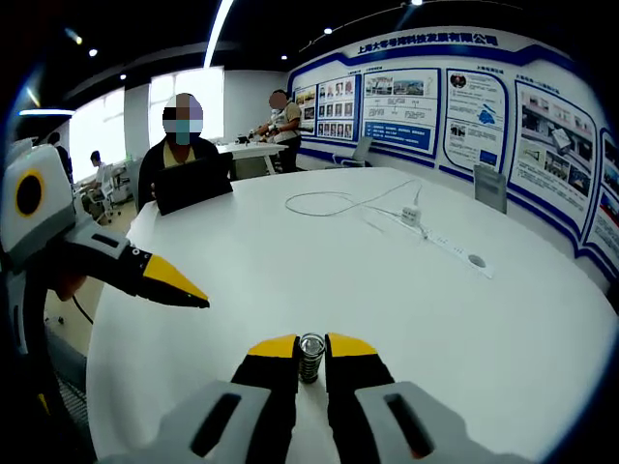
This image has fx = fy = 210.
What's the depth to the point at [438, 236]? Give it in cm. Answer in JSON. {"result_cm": 36.1}
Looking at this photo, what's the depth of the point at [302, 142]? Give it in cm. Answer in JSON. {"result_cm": 407.7}
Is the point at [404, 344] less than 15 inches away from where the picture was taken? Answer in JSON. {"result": true}
